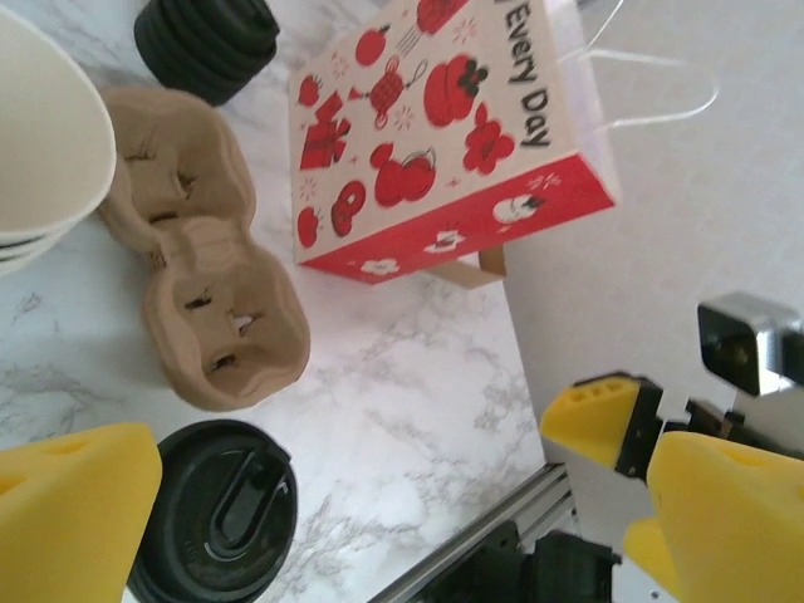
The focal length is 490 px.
Which side edge, left or right, could the takeout coffee cup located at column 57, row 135 reach only after the longer sideways trip?
Answer:
right
If this photo were flipped top-to-bottom, on which side of centre would the takeout coffee cup be: right or left?
Answer:
left
